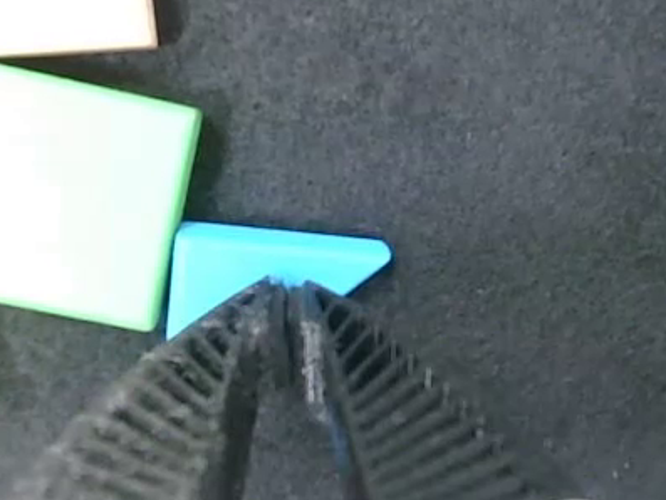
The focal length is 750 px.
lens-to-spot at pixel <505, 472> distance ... 0.09 m.
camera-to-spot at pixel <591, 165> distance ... 0.13 m.
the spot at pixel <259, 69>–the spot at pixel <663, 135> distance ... 0.07 m.
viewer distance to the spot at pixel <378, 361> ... 0.11 m.
